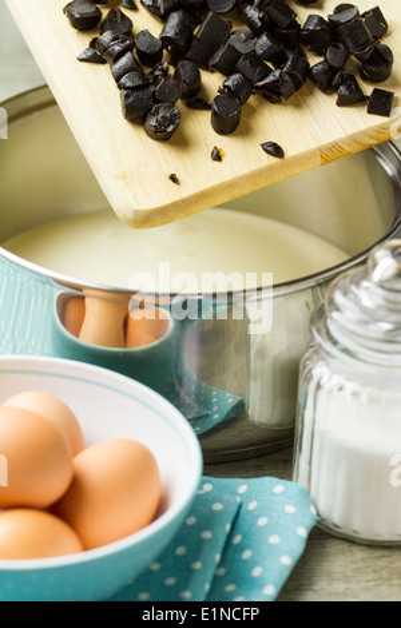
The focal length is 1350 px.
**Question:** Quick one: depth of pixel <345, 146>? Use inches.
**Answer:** Pixel <345, 146> has a depth from the camera of 29.7 in.

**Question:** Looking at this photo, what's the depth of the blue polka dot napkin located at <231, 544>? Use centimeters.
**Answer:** Seen from the camera, the blue polka dot napkin located at <231, 544> lies at a depth of 67.5 cm.

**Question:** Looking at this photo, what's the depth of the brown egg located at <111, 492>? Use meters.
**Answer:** Looking through the camera, the brown egg located at <111, 492> is about 0.623 m away.

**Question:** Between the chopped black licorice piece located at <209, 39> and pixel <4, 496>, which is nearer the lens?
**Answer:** Of pixel <4, 496> and the chopped black licorice piece located at <209, 39>, the one in front from the camera's view is pixel <4, 496>.

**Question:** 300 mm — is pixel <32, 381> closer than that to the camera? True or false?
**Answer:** False

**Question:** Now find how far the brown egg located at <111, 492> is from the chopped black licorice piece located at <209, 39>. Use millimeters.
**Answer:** The vector from the chopped black licorice piece located at <209, 39> to the brown egg located at <111, 492> has a length of 287 mm.

